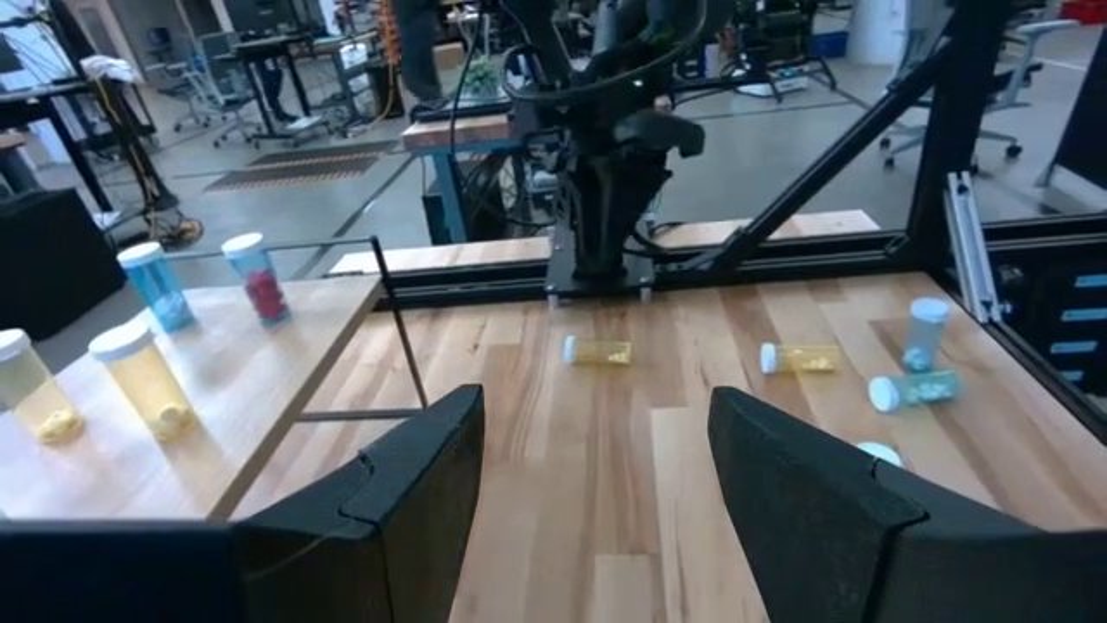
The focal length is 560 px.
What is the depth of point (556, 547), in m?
0.38
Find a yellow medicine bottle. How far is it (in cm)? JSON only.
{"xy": [125, 346], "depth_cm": 27.3}
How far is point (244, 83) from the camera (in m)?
4.92
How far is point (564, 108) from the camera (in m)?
0.55
